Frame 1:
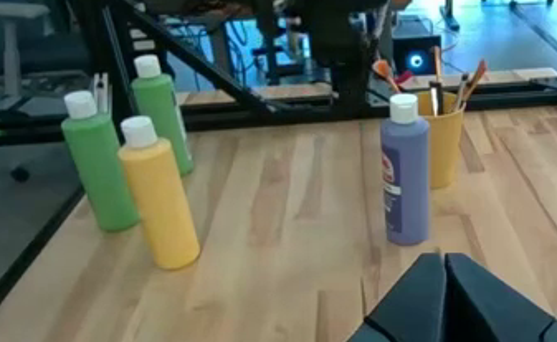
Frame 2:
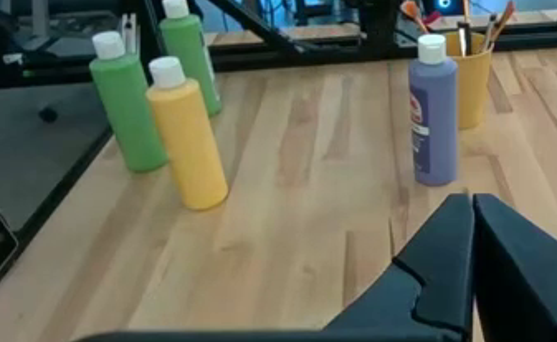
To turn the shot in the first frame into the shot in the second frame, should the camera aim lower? Yes.
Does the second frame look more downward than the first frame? Yes.
